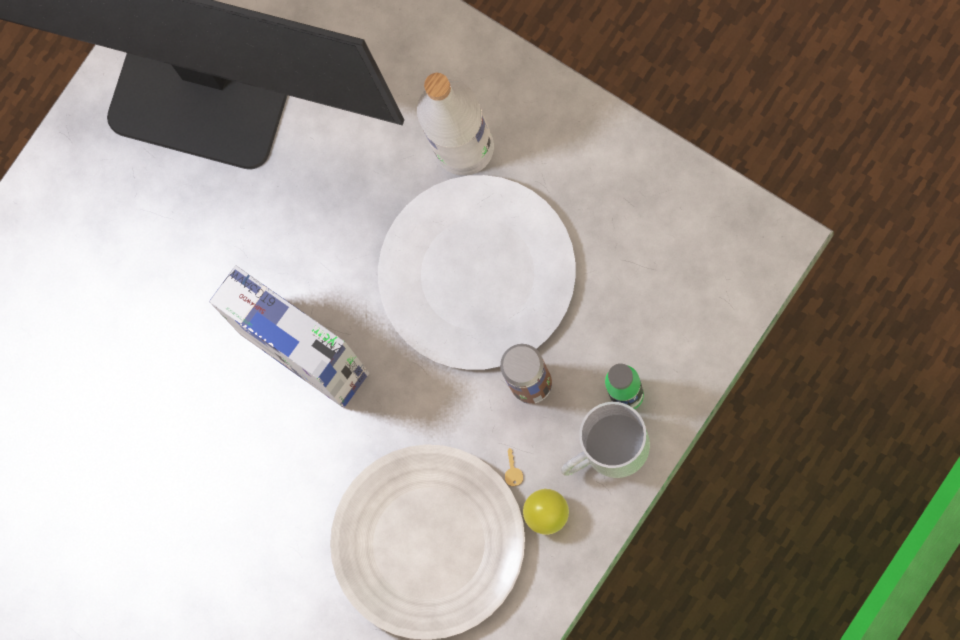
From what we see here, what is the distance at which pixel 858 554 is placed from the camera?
488.6 cm

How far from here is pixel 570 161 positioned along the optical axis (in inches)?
163.31

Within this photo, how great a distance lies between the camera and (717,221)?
411.3 cm

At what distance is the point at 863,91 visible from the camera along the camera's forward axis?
16.481 feet

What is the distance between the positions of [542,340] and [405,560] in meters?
0.325

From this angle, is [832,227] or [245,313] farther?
[832,227]

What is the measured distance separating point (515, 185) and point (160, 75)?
489mm

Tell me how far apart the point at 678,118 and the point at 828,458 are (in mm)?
580

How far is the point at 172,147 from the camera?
165.26 inches

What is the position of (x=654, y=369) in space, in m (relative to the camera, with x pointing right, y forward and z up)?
(0.219, 4.085, -0.062)

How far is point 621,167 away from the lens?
4.140 metres

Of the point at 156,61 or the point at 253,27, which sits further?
the point at 156,61

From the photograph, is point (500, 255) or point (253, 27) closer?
point (253, 27)

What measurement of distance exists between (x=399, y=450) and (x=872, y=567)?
3.542ft

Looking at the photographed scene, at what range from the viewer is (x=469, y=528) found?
406.6cm

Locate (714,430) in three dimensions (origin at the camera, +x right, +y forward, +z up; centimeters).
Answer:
(35.6, 494.6, -16.8)

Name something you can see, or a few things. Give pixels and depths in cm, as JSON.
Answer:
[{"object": "box", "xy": [289, 336], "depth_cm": 392.1}, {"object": "plate", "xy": [427, 542], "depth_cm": 406.8}]

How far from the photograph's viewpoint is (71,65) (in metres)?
5.167
